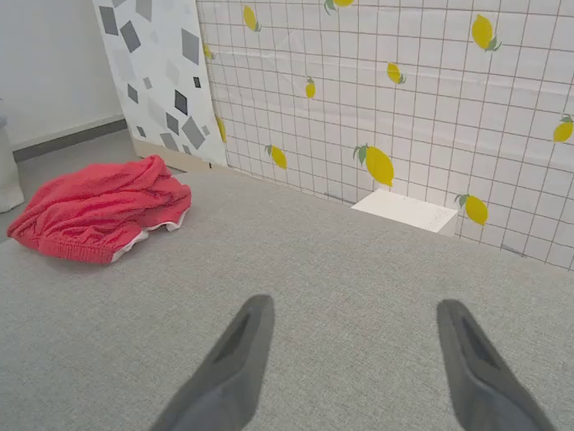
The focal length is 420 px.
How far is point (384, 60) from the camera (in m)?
0.873
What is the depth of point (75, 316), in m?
0.341
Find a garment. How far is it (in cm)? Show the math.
Pixel: (92, 211)
Opposite edges: (21, 243), (181, 184)
Size in the image = √((181 − 21)² + (243 − 184)²) = 171 px
True size ≈ 17.1 cm
Distance from the camera = focal length × true size ÷ size in the image = 420 × 17.1 ÷ 171 = 42.0 cm
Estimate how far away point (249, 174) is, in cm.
130.2
